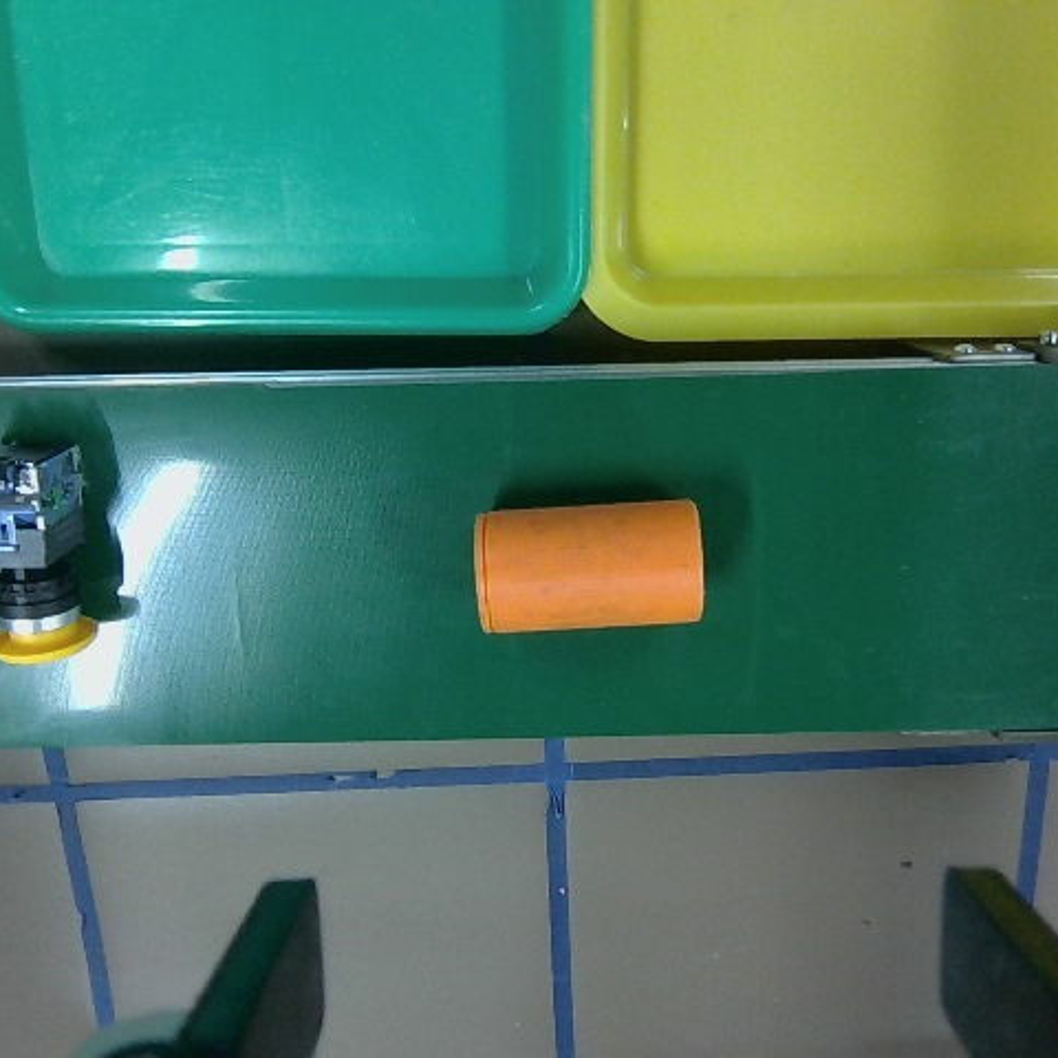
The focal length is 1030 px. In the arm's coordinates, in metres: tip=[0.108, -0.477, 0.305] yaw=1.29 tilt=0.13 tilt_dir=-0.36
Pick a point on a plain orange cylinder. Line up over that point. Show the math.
Plain orange cylinder: pixel (611, 563)
Spot straight below the gripper: (588, 547)
Offset right in the picture ≈ 0.009 m
Offset up in the picture ≈ -0.005 m
Picture right, in the arm's axes = (cos(yaw), sin(yaw)) = (cos(1.29), sin(1.29)) = (0.277, 0.961)
Picture up, in the arm's axes = (-sin(yaw), cos(yaw)) = (-0.961, 0.277)
Move = offset right × picture right + offset up × picture up = 0.009 × (0.277, 0.961) + (-0.005) × (-0.961, 0.277) = (0.007, 0.007) m
New position = tip + move = (0.108, -0.477) + (0.007, 0.007) = (0.115, -0.470) m
Length of the move = √(0.007² + 0.007²) = 0.010 m
Lined up to begin with (within 0.02 m)? 0.010 < 0.02, so yes
